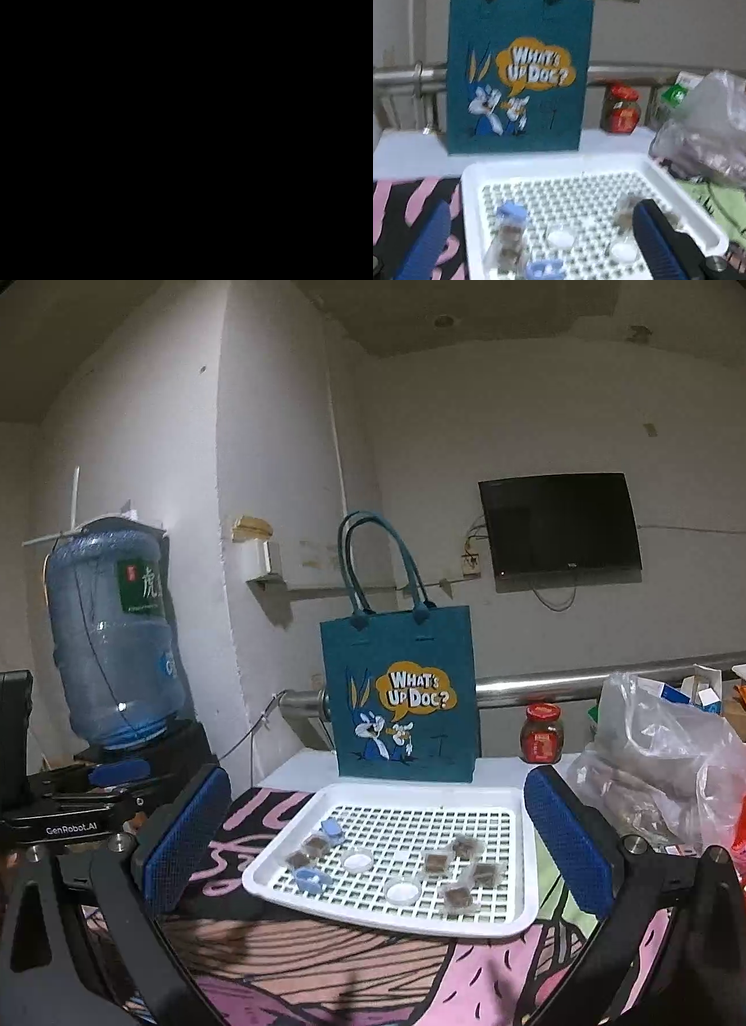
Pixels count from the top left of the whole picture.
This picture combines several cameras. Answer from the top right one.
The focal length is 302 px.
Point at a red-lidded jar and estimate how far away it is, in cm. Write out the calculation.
Pixel: (621, 108)
Edge pixels: (617, 134), (626, 85)
Apparent size = sqrt((626 - 617)^2 + (134 - 85)^2) = 50 px
Physical size ≈ 11.3 cm
Depth = focal length * physical size / apparent size = 302 * 11.3 / 50 = 68.3 cm
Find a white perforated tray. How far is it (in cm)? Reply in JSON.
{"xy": [692, 212], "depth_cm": 38.2}
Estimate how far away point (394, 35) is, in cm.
76.3
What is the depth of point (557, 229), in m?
0.370
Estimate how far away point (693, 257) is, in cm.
7.5
